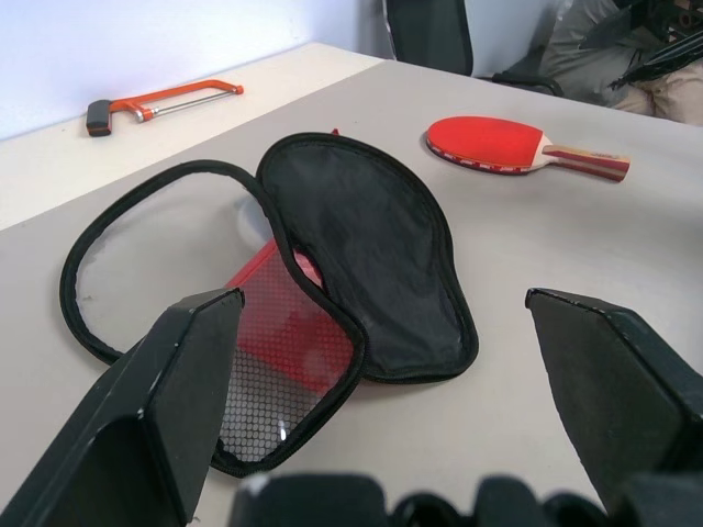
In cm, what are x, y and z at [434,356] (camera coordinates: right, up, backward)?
(5.3, -5.8, -27.7)

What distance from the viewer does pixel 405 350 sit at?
0.898 feet

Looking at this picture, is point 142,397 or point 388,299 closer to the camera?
point 142,397

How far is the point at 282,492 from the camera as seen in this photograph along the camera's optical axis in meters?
0.050

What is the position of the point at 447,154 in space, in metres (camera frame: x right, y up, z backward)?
(0.109, 0.126, -0.490)

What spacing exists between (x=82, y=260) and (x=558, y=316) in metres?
0.352

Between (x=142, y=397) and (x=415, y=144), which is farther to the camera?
(x=415, y=144)

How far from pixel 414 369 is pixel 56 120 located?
598 millimetres

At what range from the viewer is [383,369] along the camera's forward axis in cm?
26.2

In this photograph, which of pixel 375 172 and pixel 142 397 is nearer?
pixel 142 397

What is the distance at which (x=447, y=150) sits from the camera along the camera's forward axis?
1.619 feet

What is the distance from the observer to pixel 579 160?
1.571 ft

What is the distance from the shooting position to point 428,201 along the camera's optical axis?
364mm

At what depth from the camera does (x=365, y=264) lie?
308mm

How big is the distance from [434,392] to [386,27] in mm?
940

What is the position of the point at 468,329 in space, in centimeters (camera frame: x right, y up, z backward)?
(8.0, -4.4, -29.5)

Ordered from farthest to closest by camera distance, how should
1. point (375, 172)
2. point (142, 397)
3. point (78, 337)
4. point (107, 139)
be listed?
1. point (107, 139)
2. point (375, 172)
3. point (78, 337)
4. point (142, 397)

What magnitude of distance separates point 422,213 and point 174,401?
0.316m

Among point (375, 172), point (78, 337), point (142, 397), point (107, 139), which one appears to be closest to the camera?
point (142, 397)

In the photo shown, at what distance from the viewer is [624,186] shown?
46.0 centimetres

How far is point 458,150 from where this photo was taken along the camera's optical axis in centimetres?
49.4
